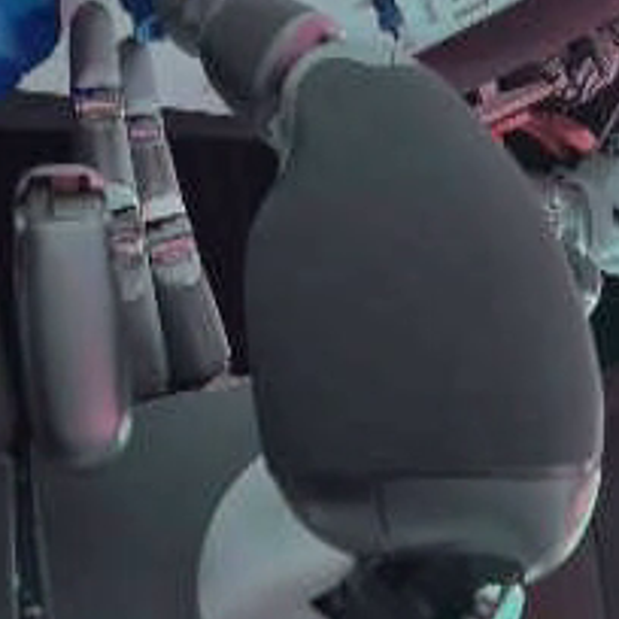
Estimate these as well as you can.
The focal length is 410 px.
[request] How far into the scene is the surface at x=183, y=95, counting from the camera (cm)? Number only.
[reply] 21.7
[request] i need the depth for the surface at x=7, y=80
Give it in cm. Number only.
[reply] 9.4
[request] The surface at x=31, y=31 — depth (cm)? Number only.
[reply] 8.7
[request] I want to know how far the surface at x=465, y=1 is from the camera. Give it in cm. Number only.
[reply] 20.7
